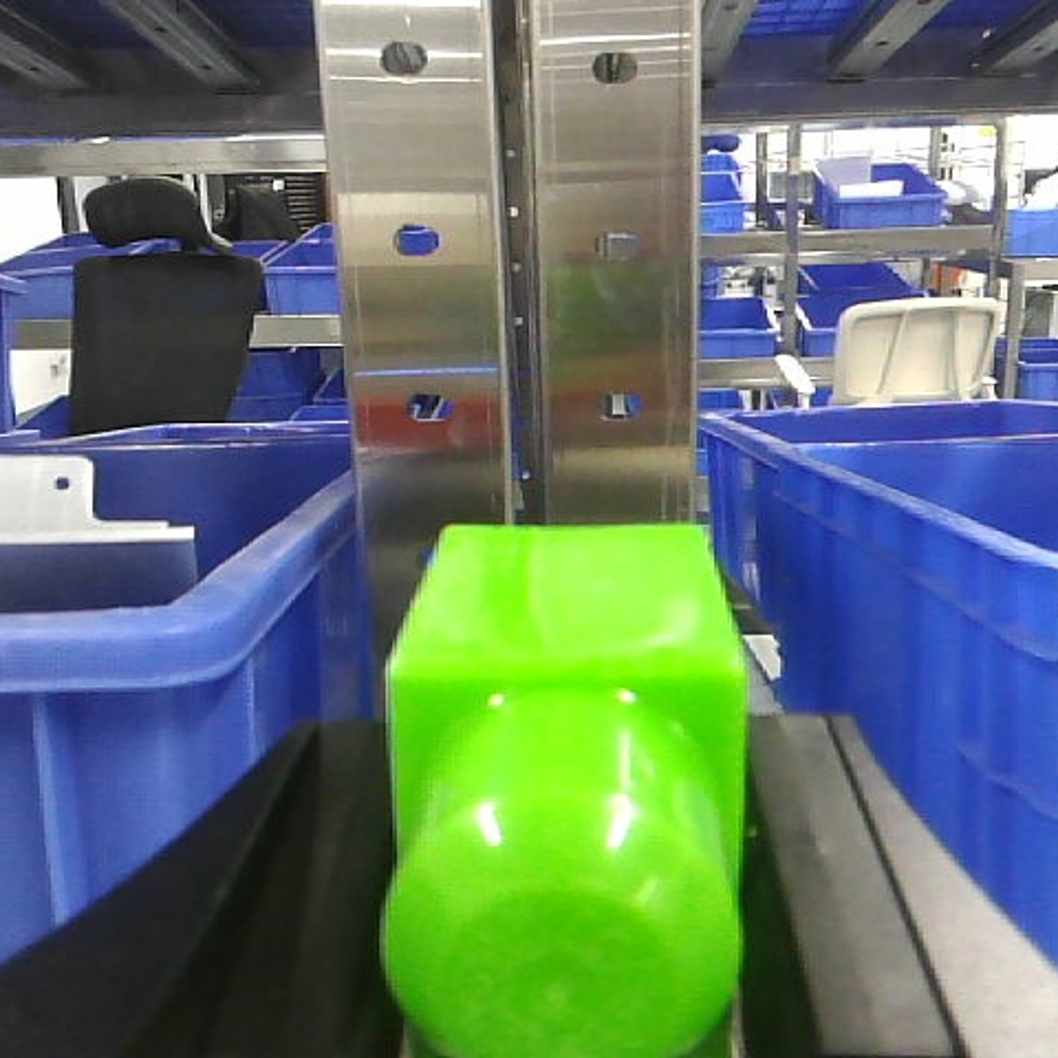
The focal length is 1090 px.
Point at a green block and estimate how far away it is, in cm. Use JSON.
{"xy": [558, 660], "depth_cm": 9.0}
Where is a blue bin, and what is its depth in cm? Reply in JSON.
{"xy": [1017, 642], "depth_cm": 33.5}
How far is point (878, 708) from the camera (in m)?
0.48
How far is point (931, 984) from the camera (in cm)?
7.2
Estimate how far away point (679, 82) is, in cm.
30.0
